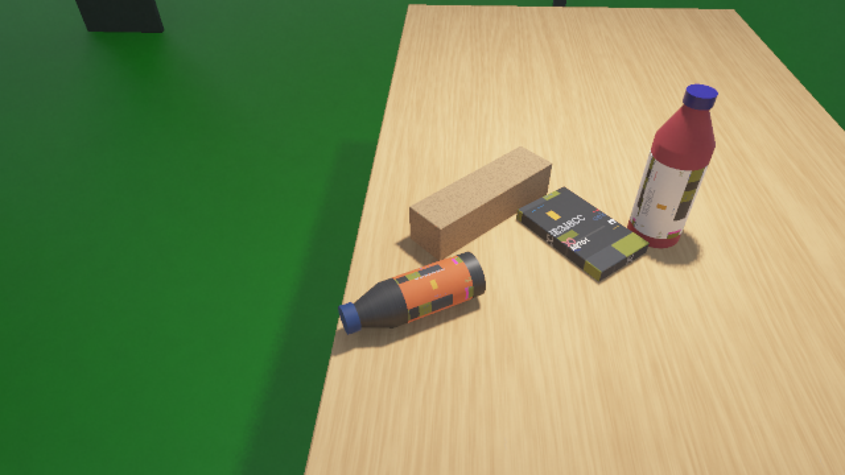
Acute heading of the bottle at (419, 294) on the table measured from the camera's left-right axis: 26°
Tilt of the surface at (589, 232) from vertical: 90°
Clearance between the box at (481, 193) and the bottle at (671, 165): 4.2 inches
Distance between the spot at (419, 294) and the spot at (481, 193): 6.7 inches
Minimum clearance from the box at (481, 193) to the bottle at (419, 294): 1.1 inches
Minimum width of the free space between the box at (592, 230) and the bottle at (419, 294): 4.5 inches
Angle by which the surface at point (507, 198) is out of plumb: 1°
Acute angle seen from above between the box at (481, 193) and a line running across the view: 41°
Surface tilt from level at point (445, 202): 0°
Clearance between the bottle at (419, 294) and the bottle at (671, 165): 8.3 inches
